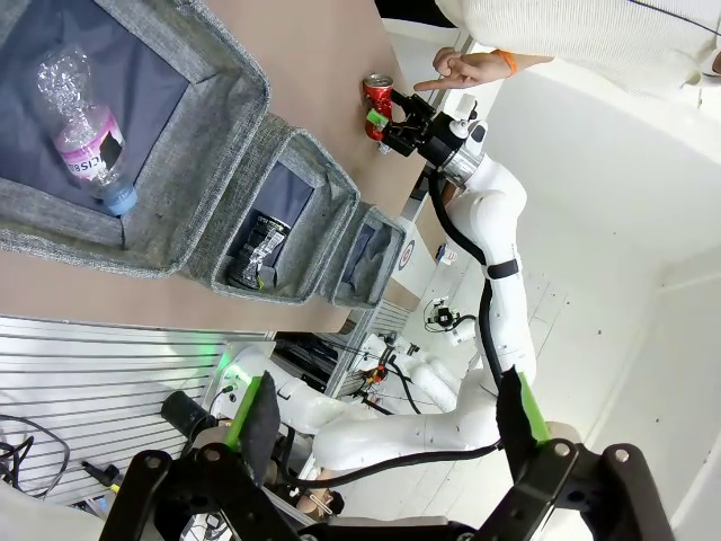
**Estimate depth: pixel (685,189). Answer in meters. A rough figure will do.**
roughly 2.0 m

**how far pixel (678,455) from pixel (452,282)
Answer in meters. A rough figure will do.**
roughly 2.4 m

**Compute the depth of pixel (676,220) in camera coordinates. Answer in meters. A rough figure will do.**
roughly 2.4 m

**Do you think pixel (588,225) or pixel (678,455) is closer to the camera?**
pixel (678,455)

